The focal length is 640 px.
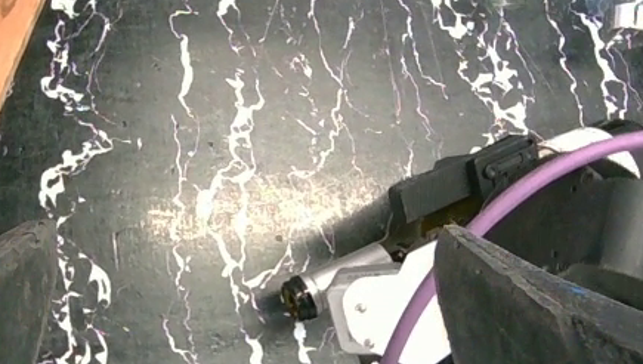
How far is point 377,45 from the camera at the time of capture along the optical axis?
1.684 feet

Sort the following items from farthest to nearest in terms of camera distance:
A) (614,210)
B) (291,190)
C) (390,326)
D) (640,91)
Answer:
(640,91)
(291,190)
(390,326)
(614,210)

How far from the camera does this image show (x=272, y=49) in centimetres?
48.8

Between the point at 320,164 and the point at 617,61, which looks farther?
the point at 617,61

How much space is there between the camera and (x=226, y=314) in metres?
0.438

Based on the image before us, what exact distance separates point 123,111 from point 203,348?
0.574 feet

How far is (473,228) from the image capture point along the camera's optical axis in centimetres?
27.6

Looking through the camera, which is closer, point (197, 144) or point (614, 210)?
point (614, 210)

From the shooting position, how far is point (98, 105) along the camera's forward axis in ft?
1.453

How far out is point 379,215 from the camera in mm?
483

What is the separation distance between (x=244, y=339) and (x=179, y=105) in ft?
0.565

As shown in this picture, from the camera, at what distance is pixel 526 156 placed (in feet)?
1.277

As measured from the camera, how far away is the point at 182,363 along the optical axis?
423mm

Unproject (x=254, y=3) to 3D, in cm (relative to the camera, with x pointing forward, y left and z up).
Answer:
(49.2, 5.3, 13.9)

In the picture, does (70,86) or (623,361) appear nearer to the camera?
(623,361)

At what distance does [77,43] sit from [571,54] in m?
0.403

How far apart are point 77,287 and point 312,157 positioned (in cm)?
19.0

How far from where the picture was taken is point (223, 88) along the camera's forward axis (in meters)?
0.471

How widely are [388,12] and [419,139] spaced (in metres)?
0.108

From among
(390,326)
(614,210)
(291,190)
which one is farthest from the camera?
(291,190)

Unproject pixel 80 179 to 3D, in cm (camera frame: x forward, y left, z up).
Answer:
(42.9, 16.7, 0.2)

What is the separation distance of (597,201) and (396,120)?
0.273m

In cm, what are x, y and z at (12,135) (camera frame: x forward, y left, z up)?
(42.3, 21.5, 3.2)
